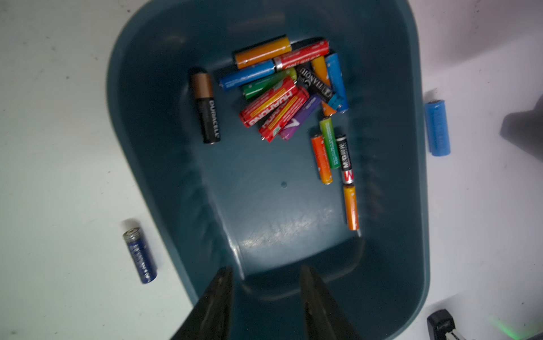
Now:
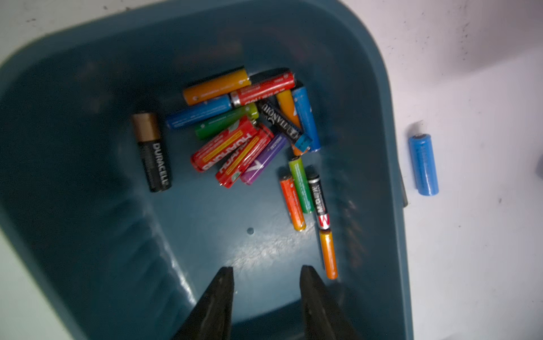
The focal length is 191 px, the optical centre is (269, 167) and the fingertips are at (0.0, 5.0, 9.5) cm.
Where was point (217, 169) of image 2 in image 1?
[260, 125]
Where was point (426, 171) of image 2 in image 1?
[440, 133]
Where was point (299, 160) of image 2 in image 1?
[329, 119]
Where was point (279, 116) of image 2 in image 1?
[315, 78]
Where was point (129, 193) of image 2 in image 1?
[186, 143]
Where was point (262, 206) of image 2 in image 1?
[295, 160]
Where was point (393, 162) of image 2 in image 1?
[419, 117]
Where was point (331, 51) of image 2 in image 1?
[368, 17]
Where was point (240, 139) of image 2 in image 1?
[283, 97]
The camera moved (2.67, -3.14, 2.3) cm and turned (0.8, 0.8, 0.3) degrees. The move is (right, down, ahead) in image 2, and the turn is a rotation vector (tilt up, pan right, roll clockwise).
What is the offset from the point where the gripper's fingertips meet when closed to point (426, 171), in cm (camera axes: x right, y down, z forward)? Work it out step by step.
Same point in image 1: (440, 133)
Lens distortion: small, but non-square pixels can throw off triangulation
Estimated depth ≈ 16.0 cm
Right of the camera ≈ 13.3 cm
Down from the camera ≈ 0.3 cm
From the fingertips = (right, down, depth) − fingertips = (13.3, 0.3, 16.0) − (0.0, 5.0, 9.5) = (13.3, -4.7, 6.5) cm
Would closing now pinch that exact spot? no
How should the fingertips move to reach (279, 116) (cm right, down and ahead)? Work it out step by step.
Same point in image 1: (315, 78)
Lens distortion: small, but non-square pixels can throw off triangulation
Estimated depth ≈ 12.6 cm
Right of the camera ≈ 0.7 cm
Down from the camera ≈ -3.2 cm
From the fingertips = (right, down, depth) − fingertips = (0.7, -3.2, 12.6) − (0.0, 5.0, 9.5) = (0.7, -8.2, 3.1) cm
Would closing now pinch that exact spot? no
